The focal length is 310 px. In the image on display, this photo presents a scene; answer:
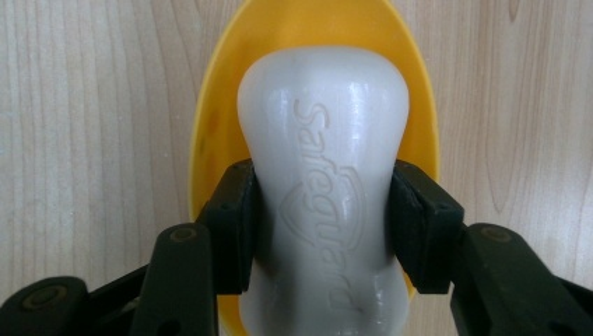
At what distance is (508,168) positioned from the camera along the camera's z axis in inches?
6.27

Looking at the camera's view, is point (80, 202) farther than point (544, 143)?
No

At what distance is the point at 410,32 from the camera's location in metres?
0.149

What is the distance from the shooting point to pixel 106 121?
13.6cm

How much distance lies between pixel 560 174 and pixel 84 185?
24.0cm

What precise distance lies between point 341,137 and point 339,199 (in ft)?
0.046

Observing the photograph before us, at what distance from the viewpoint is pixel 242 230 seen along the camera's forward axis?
0.230 feet

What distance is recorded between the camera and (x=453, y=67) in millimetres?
152

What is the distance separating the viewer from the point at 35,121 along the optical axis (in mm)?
133

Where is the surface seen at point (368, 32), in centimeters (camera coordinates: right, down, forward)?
(3.5, -6.5, 14.7)

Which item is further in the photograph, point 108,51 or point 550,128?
point 550,128

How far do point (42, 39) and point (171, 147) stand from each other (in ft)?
0.231

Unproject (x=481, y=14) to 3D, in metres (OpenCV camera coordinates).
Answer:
(0.093, -0.077, 0.152)

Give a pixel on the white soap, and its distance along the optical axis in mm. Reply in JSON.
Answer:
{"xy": [322, 160], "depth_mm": 69}

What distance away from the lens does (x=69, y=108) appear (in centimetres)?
13.4

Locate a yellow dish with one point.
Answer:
[211, 140]

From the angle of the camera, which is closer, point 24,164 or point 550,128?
point 24,164

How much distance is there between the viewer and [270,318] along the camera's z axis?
0.242ft

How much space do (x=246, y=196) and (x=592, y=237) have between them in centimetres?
20.2
